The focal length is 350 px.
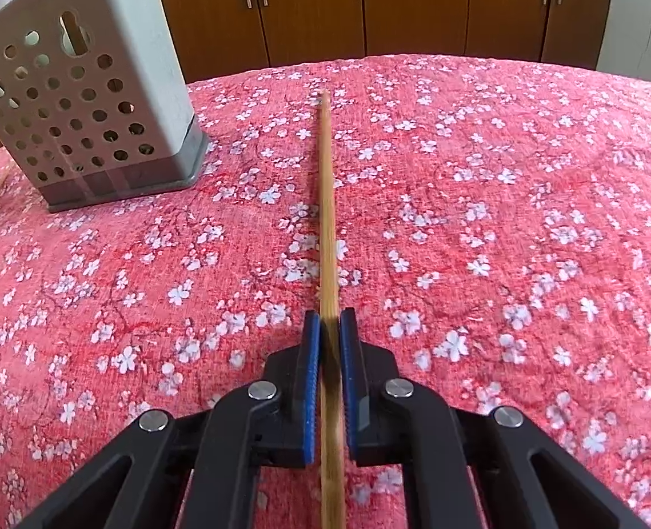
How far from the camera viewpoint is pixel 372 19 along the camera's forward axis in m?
1.063

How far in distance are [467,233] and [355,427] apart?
11.4 cm

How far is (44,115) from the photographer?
5.43 inches

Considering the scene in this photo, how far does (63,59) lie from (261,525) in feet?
0.696

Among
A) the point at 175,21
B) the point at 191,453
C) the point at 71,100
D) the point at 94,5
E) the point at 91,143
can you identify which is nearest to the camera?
the point at 191,453

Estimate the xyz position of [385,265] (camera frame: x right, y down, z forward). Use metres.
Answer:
(0.025, 0.000, 0.147)

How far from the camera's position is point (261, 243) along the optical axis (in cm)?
16.0

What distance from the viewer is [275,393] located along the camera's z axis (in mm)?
76

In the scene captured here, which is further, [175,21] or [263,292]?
[175,21]

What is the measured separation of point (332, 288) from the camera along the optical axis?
137 mm

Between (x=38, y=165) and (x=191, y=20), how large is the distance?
4.005ft

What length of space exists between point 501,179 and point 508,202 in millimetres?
19

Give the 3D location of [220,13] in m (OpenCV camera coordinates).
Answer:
(-0.390, -0.899, 1.000)

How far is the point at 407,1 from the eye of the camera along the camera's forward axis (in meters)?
0.997

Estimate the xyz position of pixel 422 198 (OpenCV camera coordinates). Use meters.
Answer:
(0.048, -0.032, 0.168)

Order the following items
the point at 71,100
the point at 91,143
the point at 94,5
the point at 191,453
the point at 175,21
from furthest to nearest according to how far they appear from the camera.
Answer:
the point at 175,21 → the point at 91,143 → the point at 71,100 → the point at 94,5 → the point at 191,453

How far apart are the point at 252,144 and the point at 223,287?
10.4cm

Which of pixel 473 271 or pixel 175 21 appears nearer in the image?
pixel 473 271

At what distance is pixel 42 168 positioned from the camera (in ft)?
0.551

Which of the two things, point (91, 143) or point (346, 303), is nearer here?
point (346, 303)

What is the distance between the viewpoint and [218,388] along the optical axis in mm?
122

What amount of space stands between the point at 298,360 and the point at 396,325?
0.052 m

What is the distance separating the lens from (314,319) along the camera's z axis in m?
0.112
